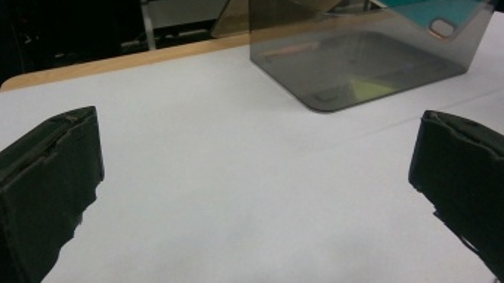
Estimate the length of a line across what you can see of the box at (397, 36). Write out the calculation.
Actual span ≈ 25.6 cm
Opposite edges: (250, 42), (482, 34)
Span in the image = √((482 - 250)² + (42 - 34)²) = 232 px
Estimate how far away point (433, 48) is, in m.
0.323
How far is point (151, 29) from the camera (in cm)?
171.7
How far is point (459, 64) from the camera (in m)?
0.357
